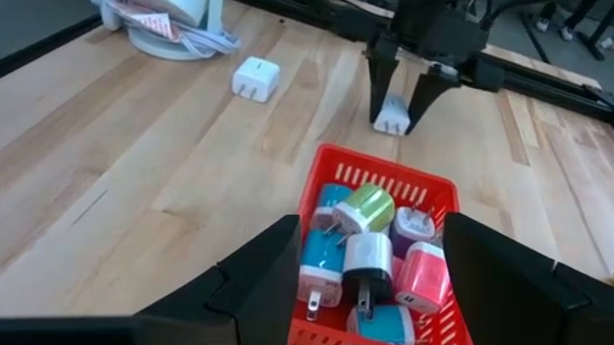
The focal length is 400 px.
Operator: Is the gripper pointing at the pink-and-white power adapter seen at column 423, row 285 tightly enough, meaning within 4.7 cm?
(A) Yes (B) No
Robot: (B)
Operator: Euclidean distance, fingertips → the white plug seen at column 255, row 78?
(A) 19 cm (B) 62 cm (C) 11 cm (D) 35 cm
Robot: (D)
Operator: Relative to my gripper, is the red tray seen at column 341, row 166 on the left or the right?
(A) right (B) left
Robot: (B)
Operator: How much approach distance remains between the fingertips and the red tray seen at column 341, row 166?
(A) 10 cm (B) 20 cm (C) 41 cm (D) 5 cm
Robot: (B)
Operator: how far is the pink-and-white power adapter seen at column 423, row 285 in front of gripper along the direction its pointing
(A) 36 cm (B) 19 cm (C) 5 cm (D) 10 cm
Robot: (D)
